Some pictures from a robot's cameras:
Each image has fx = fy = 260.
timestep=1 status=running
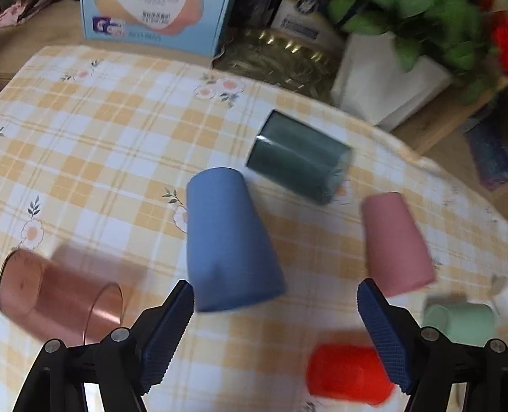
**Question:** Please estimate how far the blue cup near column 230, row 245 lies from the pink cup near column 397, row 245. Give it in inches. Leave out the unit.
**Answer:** 6.5

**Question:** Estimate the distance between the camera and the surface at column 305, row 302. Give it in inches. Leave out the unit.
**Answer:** 9.3

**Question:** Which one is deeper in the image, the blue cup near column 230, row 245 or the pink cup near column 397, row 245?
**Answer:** pink cup

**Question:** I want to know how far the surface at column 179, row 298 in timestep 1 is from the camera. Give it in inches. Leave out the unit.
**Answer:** 3.5

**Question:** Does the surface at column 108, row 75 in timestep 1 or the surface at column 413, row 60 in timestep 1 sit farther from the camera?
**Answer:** surface at column 108, row 75 in timestep 1

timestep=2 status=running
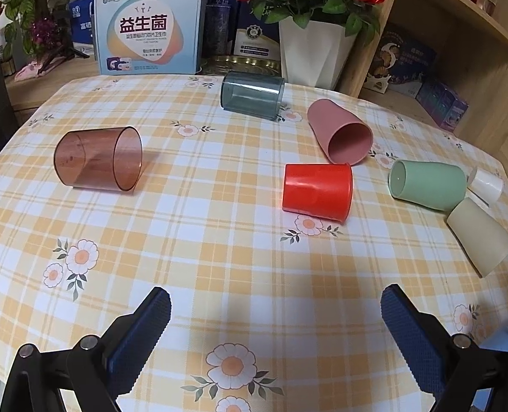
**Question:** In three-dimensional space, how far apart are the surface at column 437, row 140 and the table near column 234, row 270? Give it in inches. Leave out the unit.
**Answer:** 22.5

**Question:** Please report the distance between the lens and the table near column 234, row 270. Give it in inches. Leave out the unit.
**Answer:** 9.2

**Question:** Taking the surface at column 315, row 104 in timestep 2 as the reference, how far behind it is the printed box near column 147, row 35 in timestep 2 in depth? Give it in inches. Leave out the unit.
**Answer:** 4.0

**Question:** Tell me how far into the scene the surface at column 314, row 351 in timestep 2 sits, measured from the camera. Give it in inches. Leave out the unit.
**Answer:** 7.5

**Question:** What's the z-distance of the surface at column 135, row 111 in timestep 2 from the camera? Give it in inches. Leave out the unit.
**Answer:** 15.2

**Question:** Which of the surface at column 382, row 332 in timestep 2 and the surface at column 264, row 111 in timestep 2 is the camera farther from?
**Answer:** surface at column 264, row 111 in timestep 2

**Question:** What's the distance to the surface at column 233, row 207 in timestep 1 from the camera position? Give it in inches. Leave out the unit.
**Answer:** 7.6

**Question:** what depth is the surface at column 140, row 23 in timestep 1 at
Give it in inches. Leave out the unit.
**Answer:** 12.7

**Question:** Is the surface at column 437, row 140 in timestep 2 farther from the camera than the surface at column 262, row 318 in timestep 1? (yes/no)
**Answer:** yes

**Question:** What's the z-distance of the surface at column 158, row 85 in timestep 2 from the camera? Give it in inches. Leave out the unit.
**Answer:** 18.0

